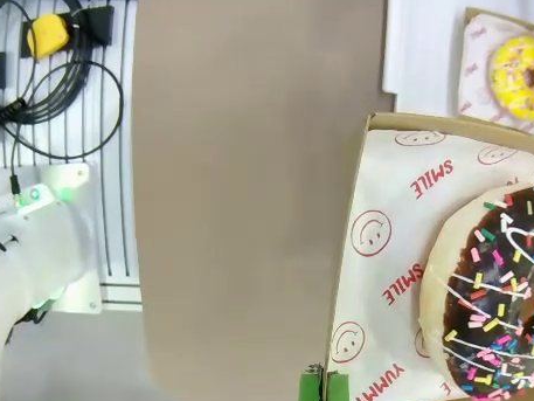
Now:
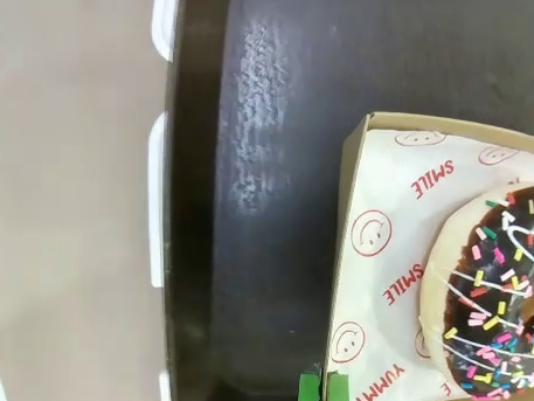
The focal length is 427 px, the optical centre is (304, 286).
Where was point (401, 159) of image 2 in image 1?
moved
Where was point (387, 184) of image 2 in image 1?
moved
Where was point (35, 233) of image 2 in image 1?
[230, 41]
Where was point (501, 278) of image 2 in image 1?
moved
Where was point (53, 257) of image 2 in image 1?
[250, 67]
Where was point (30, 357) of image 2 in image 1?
[190, 191]
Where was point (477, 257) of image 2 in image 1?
moved
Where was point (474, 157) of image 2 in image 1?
moved
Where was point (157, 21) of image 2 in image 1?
out of view
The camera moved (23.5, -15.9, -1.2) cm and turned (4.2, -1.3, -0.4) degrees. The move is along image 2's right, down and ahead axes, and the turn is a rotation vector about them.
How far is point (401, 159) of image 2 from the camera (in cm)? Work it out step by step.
Match in image 1: it moved, so can't triangulate
Depth ~ 16.0 cm
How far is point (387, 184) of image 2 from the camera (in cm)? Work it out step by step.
Match in image 1: it moved, so can't triangulate
Depth ~ 16.1 cm
